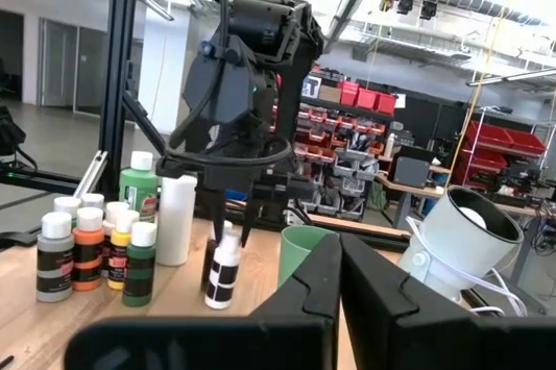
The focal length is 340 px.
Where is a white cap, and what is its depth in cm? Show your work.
Pixel: (55, 223)
Opposite edges: (56, 212), (56, 238)
Apparent size = 238 - 212 = 26 px
True size: about 2.9 cm
Distance from the camera = focal length * true size / apparent size = 340 * 2.9 / 26 = 37.9 cm
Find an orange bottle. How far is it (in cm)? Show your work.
Pixel: (88, 232)
Opposite edges: (86, 290), (89, 207)
Apparent size = sqrt((89 - 86)^2 + (290 - 207)^2) = 83 px
True size: about 10.4 cm
Distance from the camera = focal length * true size / apparent size = 340 * 10.4 / 83 = 42.6 cm
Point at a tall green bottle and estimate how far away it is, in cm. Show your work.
Pixel: (139, 180)
Opposite edges: (120, 185), (156, 187)
Apparent size = sqrt((156 - 120)^2 + (187 - 185)^2) = 36 px
True size: about 4.8 cm
Distance from the camera = focal length * true size / apparent size = 340 * 4.8 / 36 = 45.3 cm
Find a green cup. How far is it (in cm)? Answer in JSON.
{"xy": [300, 236], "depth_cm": 43.3}
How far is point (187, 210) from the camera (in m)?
0.51
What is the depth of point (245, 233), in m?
0.43
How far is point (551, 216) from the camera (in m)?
2.28
